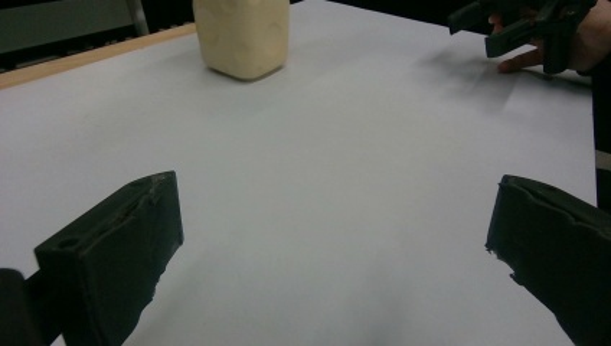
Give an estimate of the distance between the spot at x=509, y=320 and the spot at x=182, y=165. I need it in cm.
approx. 23.1 cm

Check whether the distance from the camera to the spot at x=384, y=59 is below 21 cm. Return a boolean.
false

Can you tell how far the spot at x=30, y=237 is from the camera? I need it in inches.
approx. 7.3 in

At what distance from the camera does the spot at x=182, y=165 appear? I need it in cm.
approx. 24.0 cm

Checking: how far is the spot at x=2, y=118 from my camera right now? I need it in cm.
approx. 27.4 cm

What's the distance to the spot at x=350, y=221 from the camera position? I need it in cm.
approx. 20.7 cm

